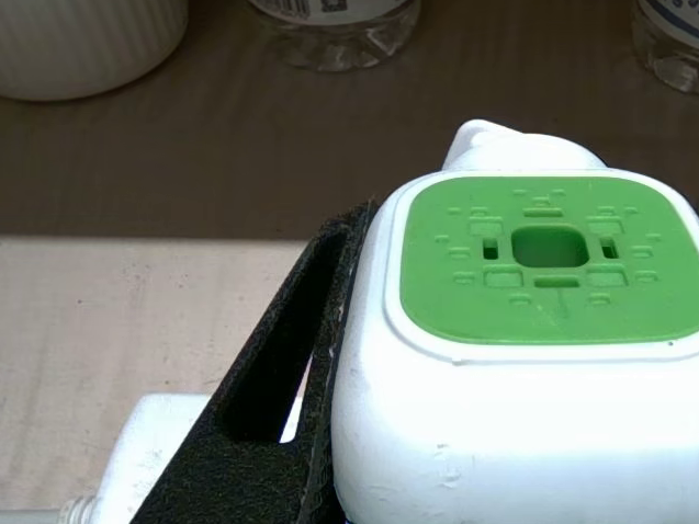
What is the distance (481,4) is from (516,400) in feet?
0.880

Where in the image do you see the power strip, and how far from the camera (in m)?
[135, 466], 0.165 m

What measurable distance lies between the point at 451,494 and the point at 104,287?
177 mm

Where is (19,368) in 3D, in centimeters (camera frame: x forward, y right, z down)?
(21.4, -8.9, 2.9)

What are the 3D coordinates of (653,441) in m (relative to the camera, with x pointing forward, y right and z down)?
(0.070, 0.031, 0.019)

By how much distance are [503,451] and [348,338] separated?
0.025 m

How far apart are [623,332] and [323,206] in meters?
0.171

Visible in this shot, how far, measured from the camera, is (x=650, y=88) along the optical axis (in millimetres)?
266

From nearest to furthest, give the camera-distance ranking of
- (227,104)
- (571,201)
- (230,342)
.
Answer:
1. (571,201)
2. (230,342)
3. (227,104)

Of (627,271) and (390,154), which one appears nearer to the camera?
(627,271)

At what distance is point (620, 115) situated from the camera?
25.8cm

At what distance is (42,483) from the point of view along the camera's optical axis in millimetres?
192

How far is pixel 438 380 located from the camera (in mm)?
76

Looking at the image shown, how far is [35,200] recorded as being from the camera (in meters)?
0.254

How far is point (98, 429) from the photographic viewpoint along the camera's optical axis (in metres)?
0.200

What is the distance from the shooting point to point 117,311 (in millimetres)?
223

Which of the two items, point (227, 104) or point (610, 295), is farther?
point (227, 104)

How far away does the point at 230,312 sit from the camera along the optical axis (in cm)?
21.9
